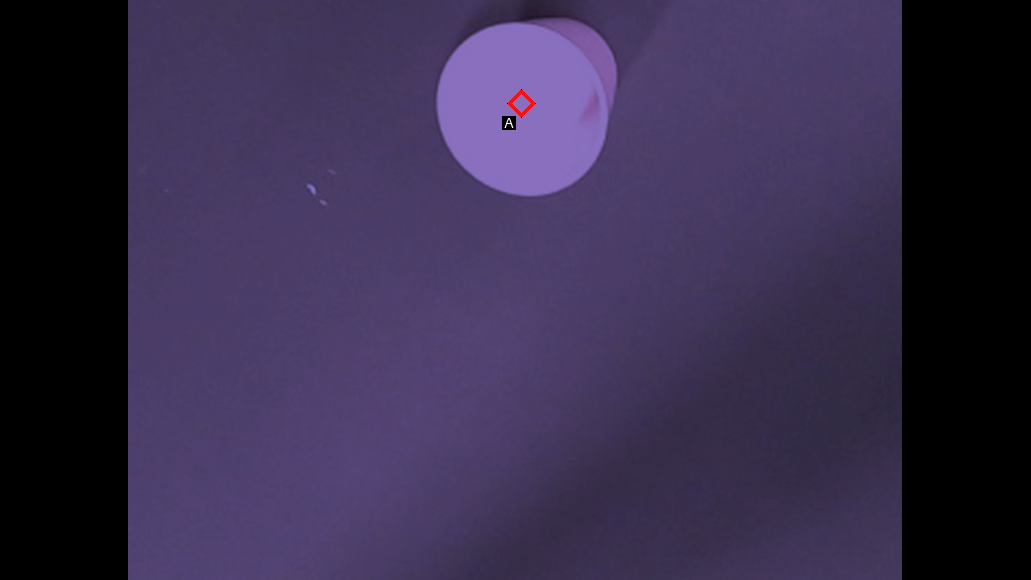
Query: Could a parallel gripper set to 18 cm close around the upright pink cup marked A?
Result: yes
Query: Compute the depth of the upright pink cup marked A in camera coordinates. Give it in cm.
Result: 38.6 cm
